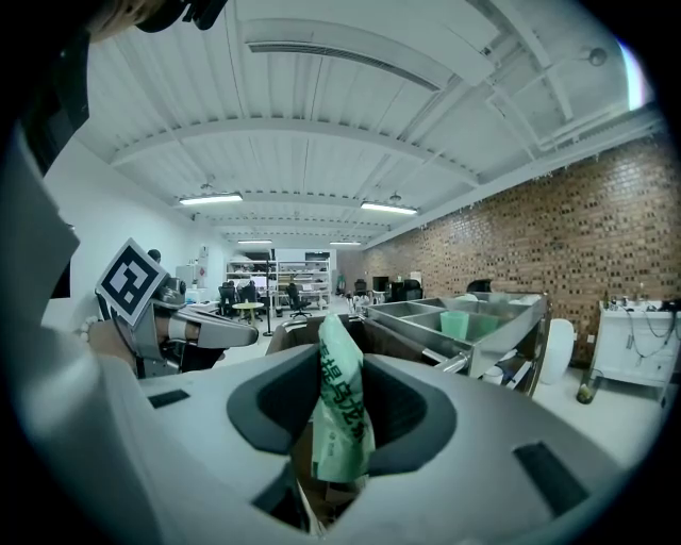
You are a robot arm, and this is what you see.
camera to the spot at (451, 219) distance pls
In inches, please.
Around 104.5 inches.
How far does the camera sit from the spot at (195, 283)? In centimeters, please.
Maybe 235.6 centimeters.
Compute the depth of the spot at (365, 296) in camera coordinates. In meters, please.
Close to 4.332 meters.
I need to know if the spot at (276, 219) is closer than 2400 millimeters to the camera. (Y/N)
N
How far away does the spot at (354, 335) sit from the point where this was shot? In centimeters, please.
Somewhere near 55.3 centimeters.
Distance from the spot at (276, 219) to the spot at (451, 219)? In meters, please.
They're about 4.187 meters apart.
